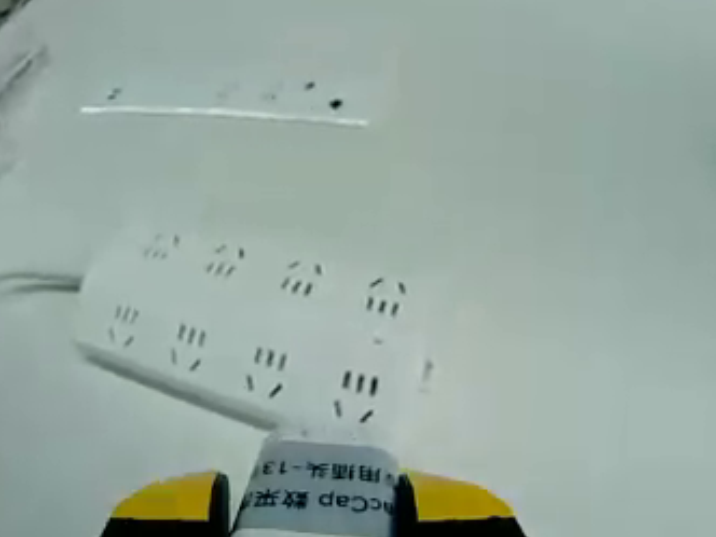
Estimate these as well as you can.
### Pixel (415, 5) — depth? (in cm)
Estimated at 42.2 cm.

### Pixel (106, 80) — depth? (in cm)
Estimated at 41.0 cm.

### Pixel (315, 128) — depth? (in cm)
Estimated at 34.2 cm.

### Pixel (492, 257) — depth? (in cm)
Estimated at 27.7 cm.

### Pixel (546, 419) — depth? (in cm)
Estimated at 22.7 cm.

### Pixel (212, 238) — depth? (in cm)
Estimated at 25.9 cm.

